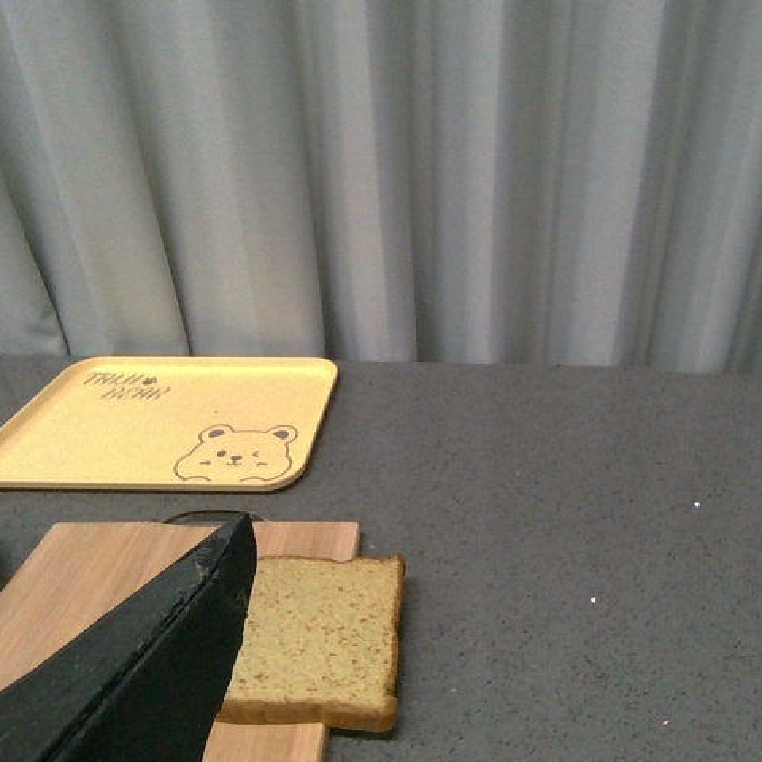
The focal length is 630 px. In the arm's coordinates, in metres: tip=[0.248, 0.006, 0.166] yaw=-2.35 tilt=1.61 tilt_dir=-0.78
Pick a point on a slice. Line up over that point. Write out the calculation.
Slice: at (316, 635)
Spot straight below the gripper: below the picture
Gap right in the picture: about -0.099 m
Gap up in the picture: about 0.194 m
Picture right, in the arm's axes = (cos(yaw), sin(yaw)) = (cos(-2.35), sin(-2.35)) = (-0.703, -0.711)
Picture up, in the arm's axes = (-sin(yaw), cos(yaw)) = (0.711, -0.703)
Move = gap right * picture right + gap up * picture up = -0.099 * (-0.703, -0.711) + 0.194 * (0.711, -0.703) = (0.208, -0.066) m
New position = tip + move = (0.248, 0.006) + (0.208, -0.066) = (0.456, -0.060) m
Length of the move = sqrt(0.208^2 + (-0.066)^2) = 0.218 m
Lined up already (within 0.02 m)? 0.218 >= 0.02, so no
